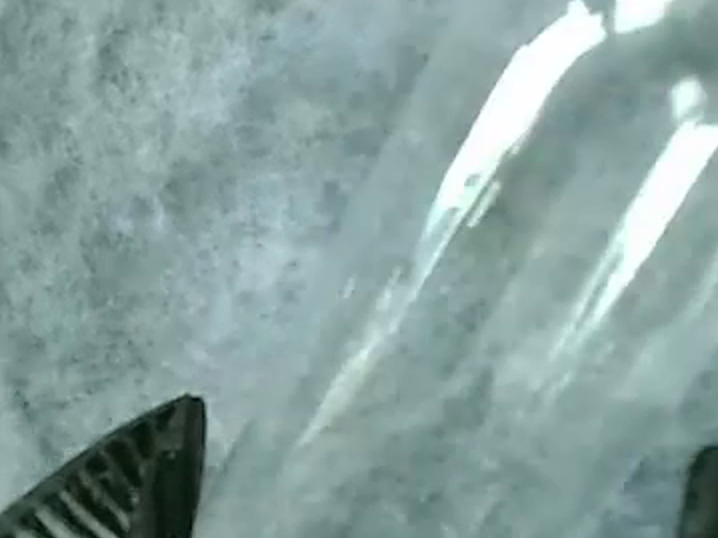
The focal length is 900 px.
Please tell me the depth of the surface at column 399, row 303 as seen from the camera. Approx. 130 millimetres
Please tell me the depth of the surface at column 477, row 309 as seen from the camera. Approx. 126 millimetres
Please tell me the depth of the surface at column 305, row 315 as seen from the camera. Approx. 136 millimetres
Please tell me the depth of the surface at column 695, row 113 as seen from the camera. Approx. 113 millimetres
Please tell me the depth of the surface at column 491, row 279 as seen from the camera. Approx. 125 millimetres
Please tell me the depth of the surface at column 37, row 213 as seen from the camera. Approx. 156 millimetres
